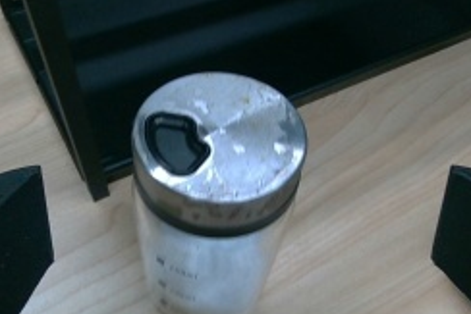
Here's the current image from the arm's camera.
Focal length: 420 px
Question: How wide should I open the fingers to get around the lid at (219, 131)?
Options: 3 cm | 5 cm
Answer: 5 cm

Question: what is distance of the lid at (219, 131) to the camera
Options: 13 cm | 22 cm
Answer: 13 cm

